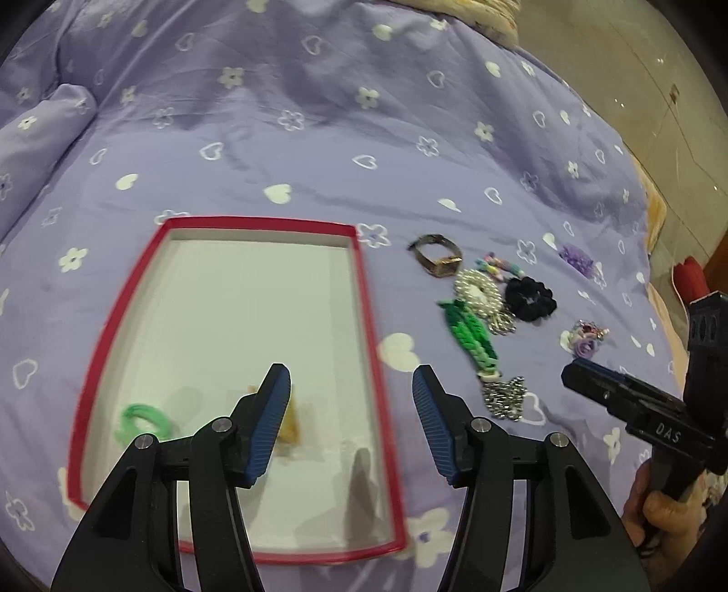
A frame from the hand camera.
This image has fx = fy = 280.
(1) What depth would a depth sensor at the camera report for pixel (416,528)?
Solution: 12.8 cm
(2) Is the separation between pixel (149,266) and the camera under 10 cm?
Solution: no
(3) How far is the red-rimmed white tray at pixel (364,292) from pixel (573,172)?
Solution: 61.3 cm
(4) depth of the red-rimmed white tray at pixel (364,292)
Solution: 23.4 cm
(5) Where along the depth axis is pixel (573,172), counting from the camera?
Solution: 44.3 cm
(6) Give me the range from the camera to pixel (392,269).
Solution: 29.6 cm
